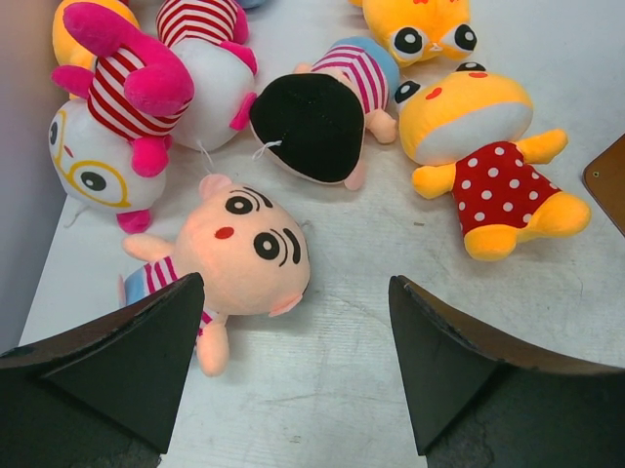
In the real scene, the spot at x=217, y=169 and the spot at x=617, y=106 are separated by 44 cm, point to point.
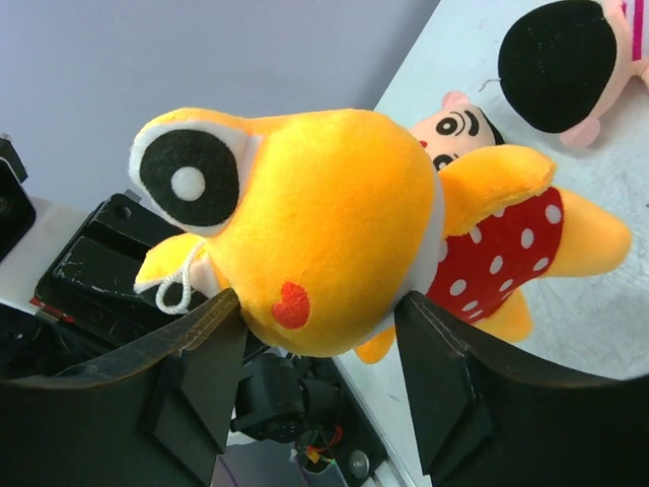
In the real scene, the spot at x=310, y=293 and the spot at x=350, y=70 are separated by 55 cm, point to point.
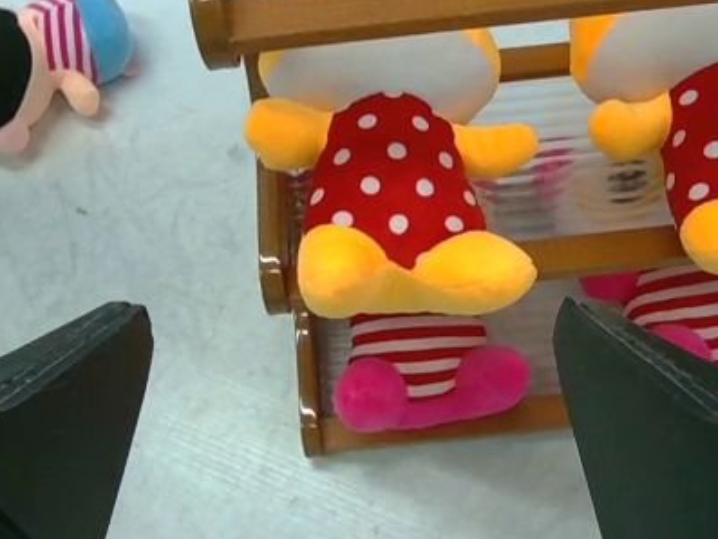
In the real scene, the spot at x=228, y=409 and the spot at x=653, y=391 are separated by 41 cm, point to point.
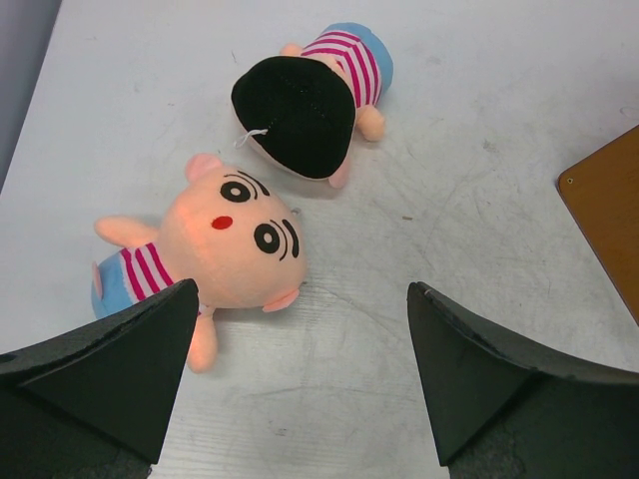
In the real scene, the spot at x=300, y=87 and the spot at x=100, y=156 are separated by 21 cm, point to point.
